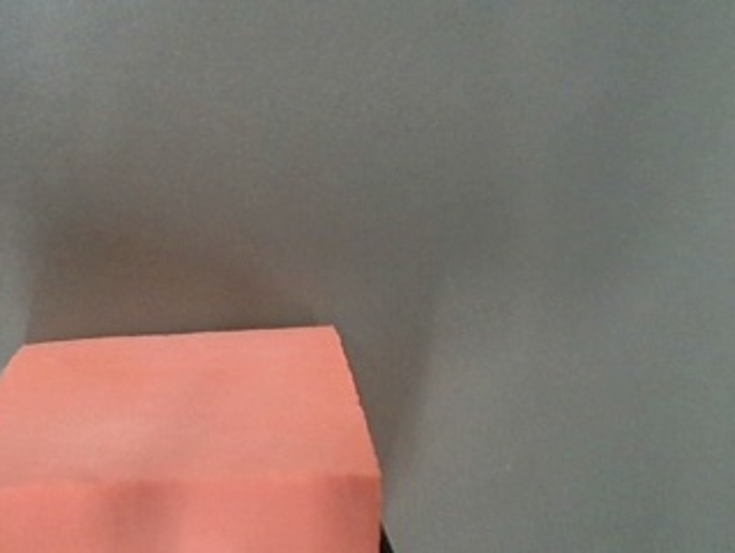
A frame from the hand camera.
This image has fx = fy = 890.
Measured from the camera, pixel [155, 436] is 124 millimetres away.
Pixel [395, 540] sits 193 millimetres from the camera.
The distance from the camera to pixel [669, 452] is 199 millimetres.
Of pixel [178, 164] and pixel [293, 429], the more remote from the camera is pixel [178, 164].
